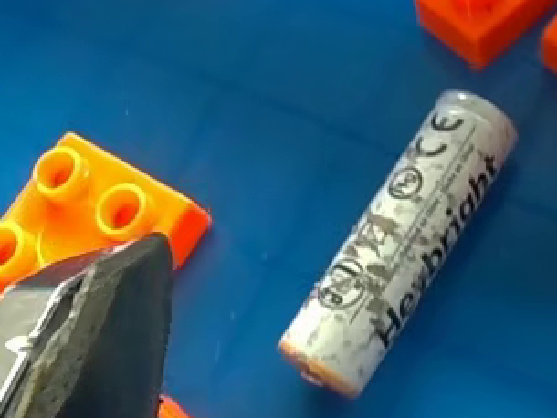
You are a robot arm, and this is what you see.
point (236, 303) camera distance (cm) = 12
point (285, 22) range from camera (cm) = 13
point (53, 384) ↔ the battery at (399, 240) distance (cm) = 5
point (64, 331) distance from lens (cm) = 7
